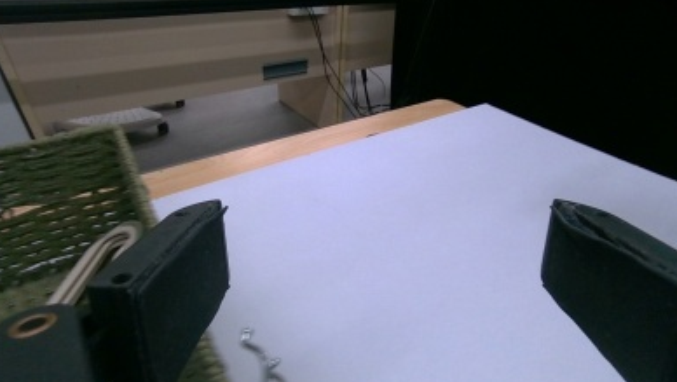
farther item, the basket near (54,197) vs the thin metal hook near (264,372): The basket.
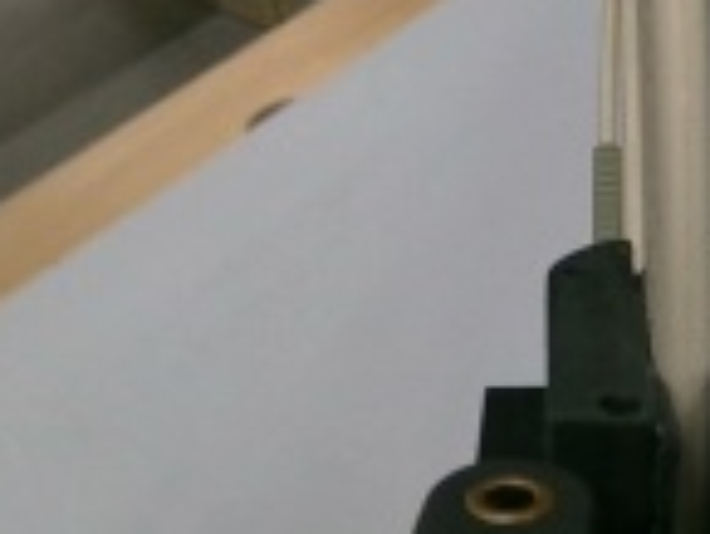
farther item, point (492,193) vs point (139,26): Point (139,26).
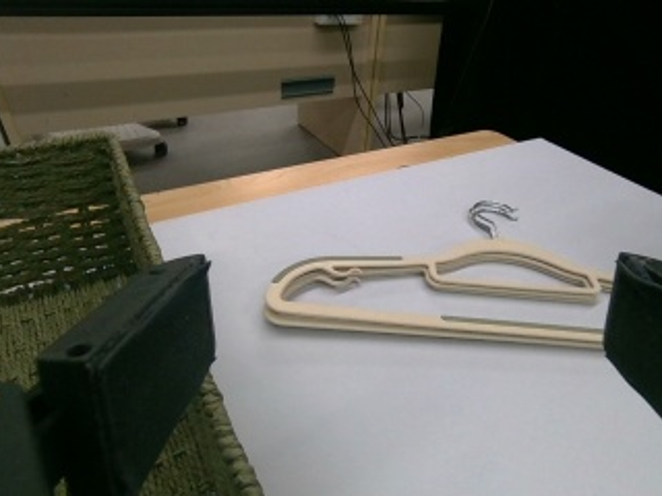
farther item, point (437,253) vs point (478,319): Point (437,253).
